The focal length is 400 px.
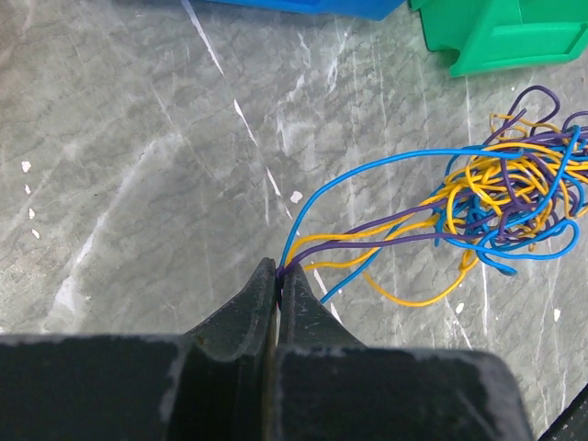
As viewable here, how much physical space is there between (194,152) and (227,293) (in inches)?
2.90

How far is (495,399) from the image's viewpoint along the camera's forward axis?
3.1 centimetres

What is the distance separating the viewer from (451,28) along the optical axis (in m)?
0.239

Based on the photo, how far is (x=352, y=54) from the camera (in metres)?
0.241

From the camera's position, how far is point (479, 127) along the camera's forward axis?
0.283 meters

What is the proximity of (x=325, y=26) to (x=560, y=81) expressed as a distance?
22.1cm

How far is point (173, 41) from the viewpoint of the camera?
0.650ft

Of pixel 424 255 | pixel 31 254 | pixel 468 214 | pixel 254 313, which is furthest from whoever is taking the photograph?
pixel 424 255

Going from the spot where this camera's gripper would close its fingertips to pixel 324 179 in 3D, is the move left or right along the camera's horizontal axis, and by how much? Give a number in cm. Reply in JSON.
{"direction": "right", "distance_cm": 2.2}

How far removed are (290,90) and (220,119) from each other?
0.045 meters

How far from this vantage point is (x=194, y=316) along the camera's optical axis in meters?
0.198

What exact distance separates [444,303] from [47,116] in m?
0.250

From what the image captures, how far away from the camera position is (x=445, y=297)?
0.265 m

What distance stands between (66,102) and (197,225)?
0.264 ft

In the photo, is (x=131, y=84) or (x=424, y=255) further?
(x=424, y=255)

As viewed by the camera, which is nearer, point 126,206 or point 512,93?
point 126,206

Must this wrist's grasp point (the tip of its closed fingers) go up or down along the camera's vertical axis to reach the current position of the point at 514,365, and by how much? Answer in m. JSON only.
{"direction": "down", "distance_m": 0.090}

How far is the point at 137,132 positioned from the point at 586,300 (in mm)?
368

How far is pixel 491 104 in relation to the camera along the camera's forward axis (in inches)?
11.36

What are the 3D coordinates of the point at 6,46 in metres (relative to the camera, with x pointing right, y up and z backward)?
(-0.123, 0.074, -0.170)

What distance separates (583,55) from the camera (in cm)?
33.7

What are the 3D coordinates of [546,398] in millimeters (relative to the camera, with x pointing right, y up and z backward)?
(198, -140, -304)

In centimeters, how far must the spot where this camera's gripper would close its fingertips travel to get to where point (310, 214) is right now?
8.0

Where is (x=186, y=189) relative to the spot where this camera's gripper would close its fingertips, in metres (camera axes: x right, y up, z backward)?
(-0.050, 0.034, -0.049)

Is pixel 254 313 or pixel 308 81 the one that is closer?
pixel 254 313

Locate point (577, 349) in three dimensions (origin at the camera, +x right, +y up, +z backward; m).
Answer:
(0.235, -0.107, -0.321)

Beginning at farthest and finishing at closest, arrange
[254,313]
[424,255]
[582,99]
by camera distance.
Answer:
[582,99], [424,255], [254,313]
